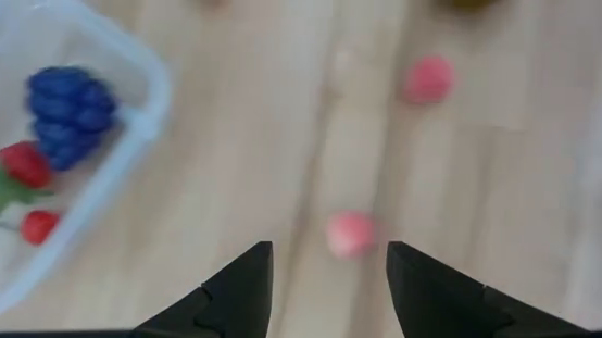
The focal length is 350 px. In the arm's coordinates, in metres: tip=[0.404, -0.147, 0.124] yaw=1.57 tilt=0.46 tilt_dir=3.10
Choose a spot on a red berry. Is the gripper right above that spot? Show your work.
Red berry: at (40, 221)
Spot straight below the gripper: (312, 248)
Gap right in the image ≈ -0.174 m
Gap up in the image ≈ 0.017 m
Image right, in the arm's axes = (cos(yaw), sin(yaw)) = (cos(1.57), sin(1.57)) = (0.001, 1.000)
Image up, in the arm's axes = (-sin(yaw), cos(yaw)) = (-1.000, 0.001)
Move = gap right × image right + gap up × image up = -0.174 × (0.001, 1.000) + 0.017 × (-1.000, 0.001) = (-0.017, -0.174) m
Target = tip + move = (0.404, -0.147) + (-0.017, -0.174) = (0.387, -0.321) m
Length of the move = √((-0.017)² + (-0.174)²) = 0.175 m
Lined up (within 0.02 m)? 0.175 ≥ 0.02, so no
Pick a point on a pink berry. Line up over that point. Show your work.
Pink berry: at (429, 75)
Spot straight below the gripper: (312, 248)
Gap right in the image ≈ 0.072 m
Gap up in the image ≈ 0.108 m
Image right, in the arm's axes = (cos(yaw), sin(yaw)) = (cos(1.57), sin(1.57)) = (0.001, 1.000)
Image up, in the arm's axes = (-sin(yaw), cos(yaw)) = (-1.000, 0.001)
Move = gap right × image right + gap up × image up = 0.072 × (0.001, 1.000) + 0.108 × (-1.000, 0.001) = (-0.108, 0.072) m
Target = tip + move = (0.404, -0.147) + (-0.108, 0.072) = (0.296, -0.075) m
Length of the move = √((-0.108)² + 0.072²) = 0.130 m
Lined up to begin with (within 0.02 m)? 0.130 ≥ 0.02, so no
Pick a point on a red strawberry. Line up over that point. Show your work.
Red strawberry: at (26, 164)
Spot straight below the gripper: (312, 248)
Gap right in the image ≈ -0.183 m
Gap up in the image ≈ 0.053 m
Image right, in the arm's axes = (cos(yaw), sin(yaw)) = (cos(1.57), sin(1.57)) = (0.001, 1.000)
Image up, in the arm's axes = (-sin(yaw), cos(yaw)) = (-1.000, 0.001)
Move = gap right × image right + gap up × image up = -0.183 × (0.001, 1.000) + 0.053 × (-1.000, 0.001) = (-0.053, -0.183) m
Target = tip + move = (0.404, -0.147) + (-0.053, -0.183) = (0.351, -0.330) m
Length of the move = √((-0.053)² + (-0.183)²) = 0.191 m
Lined up to begin with (within 0.02 m)? 0.191 ≥ 0.02, so no
